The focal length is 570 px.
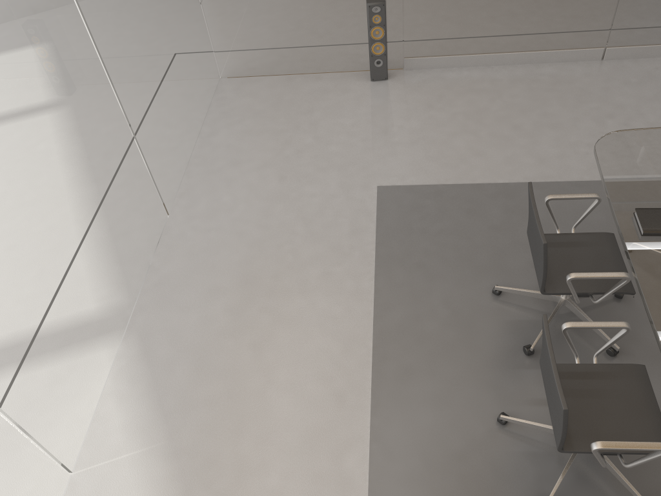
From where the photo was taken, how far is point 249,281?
12.1 ft

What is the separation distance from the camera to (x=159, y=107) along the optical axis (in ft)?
13.2

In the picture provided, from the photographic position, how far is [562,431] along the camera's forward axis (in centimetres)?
219

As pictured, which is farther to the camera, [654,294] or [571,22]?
[571,22]

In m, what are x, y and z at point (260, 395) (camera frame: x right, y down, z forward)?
(-0.38, 0.80, 3.12)

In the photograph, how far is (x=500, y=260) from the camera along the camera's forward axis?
3580 millimetres

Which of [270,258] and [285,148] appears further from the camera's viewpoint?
[285,148]

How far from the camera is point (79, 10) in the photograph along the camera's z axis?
304cm

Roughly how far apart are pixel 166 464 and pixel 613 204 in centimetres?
259

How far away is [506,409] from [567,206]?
5.19ft

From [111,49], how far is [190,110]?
4.13 ft

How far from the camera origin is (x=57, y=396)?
2809mm

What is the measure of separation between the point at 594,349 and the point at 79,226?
2835 millimetres

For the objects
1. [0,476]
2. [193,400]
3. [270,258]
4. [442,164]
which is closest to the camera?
[0,476]

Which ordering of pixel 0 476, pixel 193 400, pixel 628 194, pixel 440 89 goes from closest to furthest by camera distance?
1. pixel 0 476
2. pixel 628 194
3. pixel 193 400
4. pixel 440 89

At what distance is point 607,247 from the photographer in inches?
119

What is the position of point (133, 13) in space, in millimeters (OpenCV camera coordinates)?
(-1258, -1497, 3663)

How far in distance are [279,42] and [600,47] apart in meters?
2.77

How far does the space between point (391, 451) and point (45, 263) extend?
75.1 inches

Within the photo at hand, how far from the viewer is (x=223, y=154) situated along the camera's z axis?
4606 mm

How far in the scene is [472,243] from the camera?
3700 mm

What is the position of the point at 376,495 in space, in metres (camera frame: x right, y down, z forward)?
(0.21, 1.16, 2.70)

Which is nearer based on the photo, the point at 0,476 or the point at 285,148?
the point at 0,476
